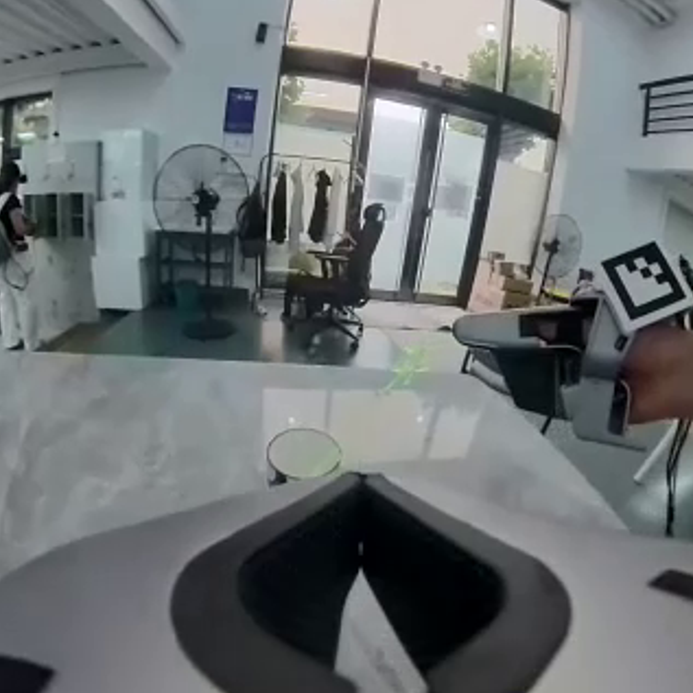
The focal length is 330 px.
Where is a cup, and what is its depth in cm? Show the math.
Pixel: (302, 457)
Opposite edges: (266, 459), (340, 448)
Apparent span = √((340 − 266)² + (459 − 448)²) = 75 px
Physical span ≈ 8.0 cm
Depth = focal length × physical span ÷ apparent span = 330 × 8.0 ÷ 75 = 35.2 cm
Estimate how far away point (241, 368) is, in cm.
65.2
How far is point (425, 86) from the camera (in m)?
3.21
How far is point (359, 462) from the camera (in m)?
0.45
